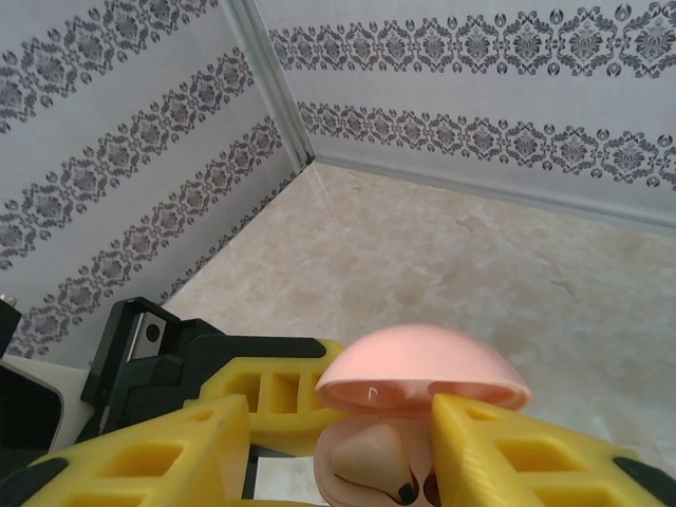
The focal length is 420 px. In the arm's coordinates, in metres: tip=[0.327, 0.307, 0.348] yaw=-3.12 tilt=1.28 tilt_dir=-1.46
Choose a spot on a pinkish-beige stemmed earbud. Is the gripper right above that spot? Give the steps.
Pinkish-beige stemmed earbud: at (370, 459)
Going straight down, the gripper lands at: (348, 425)
Gap right in the image ≈ 0.005 m
Gap up in the image ≈ -0.009 m
Image right, in the arm's axes = (cos(yaw), sin(yaw)) = (cos(-3.12), sin(-3.12)) = (-1.000, -0.022)
Image up, in the arm's axes = (-sin(yaw), cos(yaw)) = (0.022, -1.000)
Move = gap right × image right + gap up × image up = 0.005 × (-1.000, -0.022) + (-0.009) × (0.022, -1.000) = (-0.005, 0.009) m
New position = tip + move = (0.327, 0.307) + (-0.005, 0.009) = (0.322, 0.316) m
Length of the move = √((-0.005)² + 0.009²) = 0.010 m
Lined up (within 0.02 m)? 0.010 < 0.02, so yes
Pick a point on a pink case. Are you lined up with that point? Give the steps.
Pink case: at (386, 377)
Going straight down, the gripper lands at: (348, 425)
Gap right in the image ≈ 0.012 m
Gap up in the image ≈ 0.002 m
Image right, in the arm's axes = (cos(yaw), sin(yaw)) = (cos(-3.12), sin(-3.12)) = (-1.000, -0.022)
Image up, in the arm's axes = (-sin(yaw), cos(yaw)) = (0.022, -1.000)
Move = gap right × image right + gap up × image up = 0.012 × (-1.000, -0.022) + 0.002 × (0.022, -1.000) = (-0.012, -0.002) m
New position = tip + move = (0.327, 0.307) + (-0.012, -0.002) = (0.315, 0.305) m
Length of the move = √((-0.012)² + (-0.002)²) = 0.012 m
Lined up (within 0.02 m)? 0.012 < 0.02, so yes
